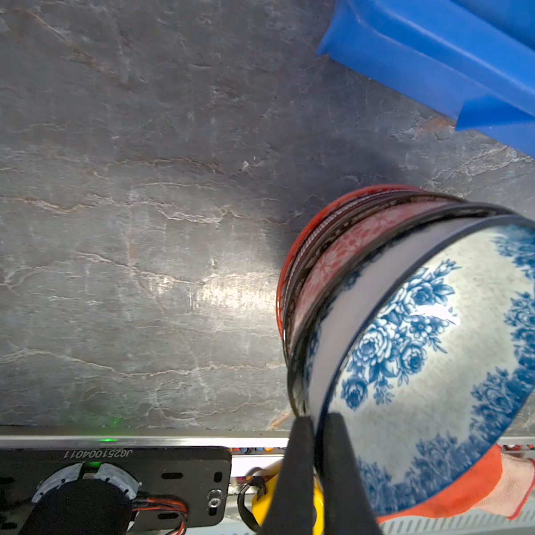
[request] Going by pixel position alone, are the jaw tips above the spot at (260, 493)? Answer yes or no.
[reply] Yes.
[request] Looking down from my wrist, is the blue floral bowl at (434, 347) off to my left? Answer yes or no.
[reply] No.
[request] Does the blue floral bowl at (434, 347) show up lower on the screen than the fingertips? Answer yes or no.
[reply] No.
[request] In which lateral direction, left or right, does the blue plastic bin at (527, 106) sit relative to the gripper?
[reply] Right.
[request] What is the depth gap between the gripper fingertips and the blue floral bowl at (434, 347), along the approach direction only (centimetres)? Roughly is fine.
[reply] 6 centimetres.
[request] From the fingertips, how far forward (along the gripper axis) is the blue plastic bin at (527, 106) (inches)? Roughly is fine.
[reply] 3 inches.
